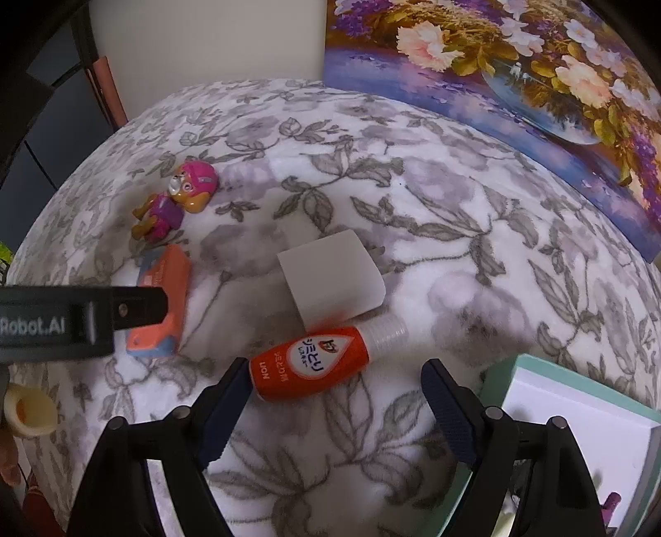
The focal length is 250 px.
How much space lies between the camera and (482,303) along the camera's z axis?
13.2cm

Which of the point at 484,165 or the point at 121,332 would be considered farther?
the point at 484,165

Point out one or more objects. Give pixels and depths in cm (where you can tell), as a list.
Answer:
- orange bottle [310,367]: 10.3 cm
- case [177,289]: 12.8 cm
- dog [178,198]: 15.9 cm
- flower painting [516,74]
- teal-rimmed white box [578,371]
- white block [330,272]: 11.6 cm

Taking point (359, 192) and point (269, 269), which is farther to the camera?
point (359, 192)

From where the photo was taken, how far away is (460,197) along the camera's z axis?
0.166m

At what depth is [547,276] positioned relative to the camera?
0.139 m

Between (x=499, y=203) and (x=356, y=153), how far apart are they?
12.0 cm

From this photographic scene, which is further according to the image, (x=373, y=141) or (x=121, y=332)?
(x=373, y=141)

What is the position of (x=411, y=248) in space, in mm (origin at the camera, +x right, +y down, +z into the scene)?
(47, -26, 150)

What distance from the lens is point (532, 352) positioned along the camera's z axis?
11.7 centimetres

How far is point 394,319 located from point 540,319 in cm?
10.6

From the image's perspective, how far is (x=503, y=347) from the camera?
0.120 m

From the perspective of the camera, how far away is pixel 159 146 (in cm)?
24.9

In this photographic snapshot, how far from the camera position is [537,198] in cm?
17.7

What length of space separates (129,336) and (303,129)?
241 mm

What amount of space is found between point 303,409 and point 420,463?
64 mm

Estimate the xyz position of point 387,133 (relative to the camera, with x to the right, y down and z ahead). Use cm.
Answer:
(5.3, -15.8, 21.6)

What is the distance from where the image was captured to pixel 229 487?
92mm
